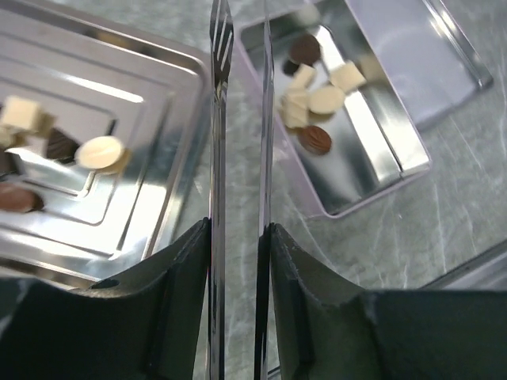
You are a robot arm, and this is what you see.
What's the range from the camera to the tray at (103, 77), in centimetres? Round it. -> 30 centimetres from the camera.
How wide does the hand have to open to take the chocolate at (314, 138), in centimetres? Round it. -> Probably around 3 centimetres.
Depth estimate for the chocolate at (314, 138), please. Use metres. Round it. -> Looks like 0.30 metres.
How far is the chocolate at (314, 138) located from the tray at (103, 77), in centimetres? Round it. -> Straight line: 22 centimetres.
